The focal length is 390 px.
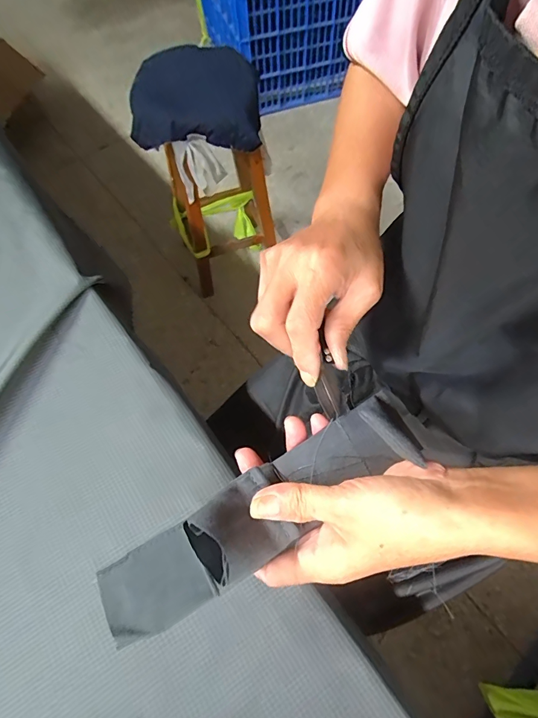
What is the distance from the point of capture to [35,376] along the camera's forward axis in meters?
0.376

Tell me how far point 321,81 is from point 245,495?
2038mm

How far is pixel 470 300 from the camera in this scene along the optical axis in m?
0.183

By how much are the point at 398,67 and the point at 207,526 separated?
1.115 ft

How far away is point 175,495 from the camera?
0.336 metres

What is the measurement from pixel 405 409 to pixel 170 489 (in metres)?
0.224

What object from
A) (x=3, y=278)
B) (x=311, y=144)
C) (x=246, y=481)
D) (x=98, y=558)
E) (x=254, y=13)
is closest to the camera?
(x=246, y=481)

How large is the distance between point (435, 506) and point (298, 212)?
1531 mm

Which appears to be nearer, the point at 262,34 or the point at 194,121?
the point at 194,121

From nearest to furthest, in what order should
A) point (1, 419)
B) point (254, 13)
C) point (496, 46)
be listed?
1. point (496, 46)
2. point (1, 419)
3. point (254, 13)

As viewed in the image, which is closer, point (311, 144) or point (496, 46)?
point (496, 46)

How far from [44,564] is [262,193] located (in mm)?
975

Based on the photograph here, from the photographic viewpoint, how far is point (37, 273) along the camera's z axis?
1.446 feet

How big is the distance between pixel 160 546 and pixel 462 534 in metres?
0.160

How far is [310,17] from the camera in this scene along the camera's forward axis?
153.7cm

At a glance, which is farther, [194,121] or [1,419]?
[194,121]

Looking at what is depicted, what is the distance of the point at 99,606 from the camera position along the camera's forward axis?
302 millimetres

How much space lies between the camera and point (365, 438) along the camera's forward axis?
0.770 ft

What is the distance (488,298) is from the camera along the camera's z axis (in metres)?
0.170

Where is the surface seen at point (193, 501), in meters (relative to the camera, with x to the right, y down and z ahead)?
(-0.064, 0.123, 0.332)

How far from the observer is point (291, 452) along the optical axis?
232 millimetres

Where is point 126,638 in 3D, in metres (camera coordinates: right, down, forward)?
(-0.070, 0.139, 0.191)

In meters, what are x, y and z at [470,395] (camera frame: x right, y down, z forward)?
(0.143, 0.026, 0.261)
